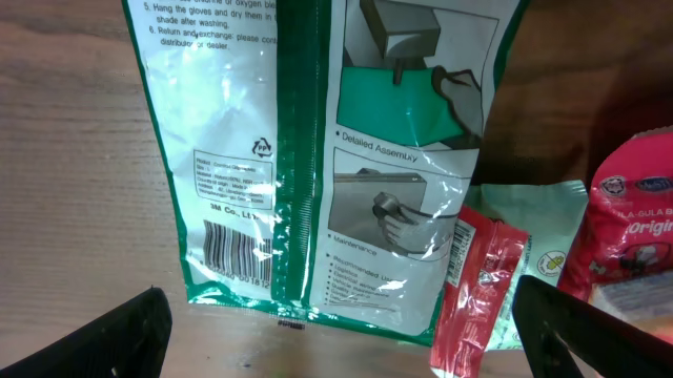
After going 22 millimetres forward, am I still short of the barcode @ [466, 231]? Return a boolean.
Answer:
True
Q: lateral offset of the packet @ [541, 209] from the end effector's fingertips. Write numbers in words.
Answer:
Right eighty-nine millimetres.
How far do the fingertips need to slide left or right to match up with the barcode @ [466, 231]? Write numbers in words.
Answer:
Right fifty-four millimetres.
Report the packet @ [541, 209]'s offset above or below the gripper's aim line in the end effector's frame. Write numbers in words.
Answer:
Up two millimetres.
